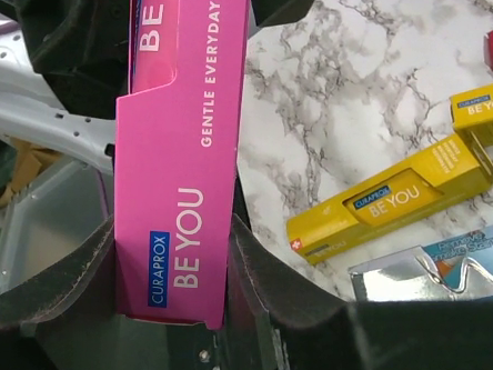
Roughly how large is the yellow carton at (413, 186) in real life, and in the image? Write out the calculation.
Physical size ≈ 16.3 cm
Opposite edges: (290, 240), (485, 155)
Size in the image = √((485 - 290)² + (240 - 155)²) = 213 px
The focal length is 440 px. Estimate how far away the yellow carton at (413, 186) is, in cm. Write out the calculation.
Distance from the camera = focal length · physical size / size in the image = 440 · 16.3 / 213 = 33.7 cm
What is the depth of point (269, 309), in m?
0.07
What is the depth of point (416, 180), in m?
0.35
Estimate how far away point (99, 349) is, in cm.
9.3
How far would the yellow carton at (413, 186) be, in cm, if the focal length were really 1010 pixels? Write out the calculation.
Distance from the camera = focal length · physical size / size in the image = 1010 · 16.3 / 213 = 77.3 cm
